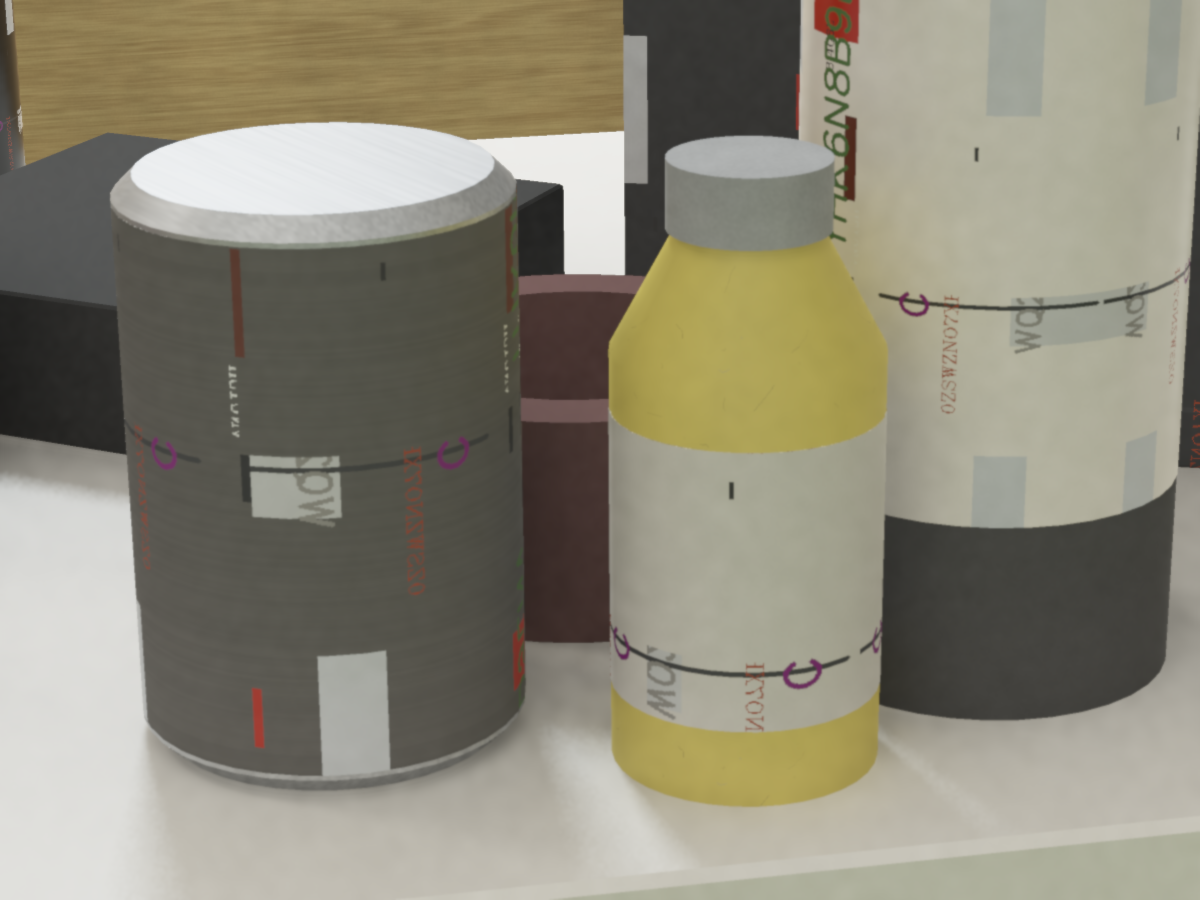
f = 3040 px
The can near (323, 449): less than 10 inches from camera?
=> No.
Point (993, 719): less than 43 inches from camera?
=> Yes.
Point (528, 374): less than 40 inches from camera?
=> Yes.
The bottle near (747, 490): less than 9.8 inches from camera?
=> No.
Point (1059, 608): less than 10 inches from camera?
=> No.
